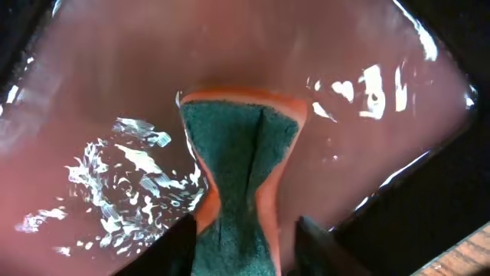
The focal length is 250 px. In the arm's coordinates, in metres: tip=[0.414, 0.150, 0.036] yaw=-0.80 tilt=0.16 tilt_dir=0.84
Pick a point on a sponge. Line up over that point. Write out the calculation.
Sponge: pixel (238, 153)
Where the gripper would land: (244, 217)
Gap right in the image: about -0.002 m
Gap up in the image: about 0.027 m
Image right, in the arm's axes = (cos(yaw), sin(yaw)) = (cos(-0.80), sin(-0.80)) = (0.697, -0.717)
Image up, in the arm's axes = (-sin(yaw), cos(yaw)) = (0.717, 0.697)
Move = gap right * image right + gap up * image up = -0.002 * (0.697, -0.717) + 0.027 * (0.717, 0.697) = (0.018, 0.020) m
Target = tip + move = (0.414, 0.150) + (0.018, 0.020) = (0.432, 0.170) m
Length of the move = sqrt(0.018^2 + 0.020^2) = 0.027 m
Lined up already (within 0.02 m)? 0.027 >= 0.02, so no
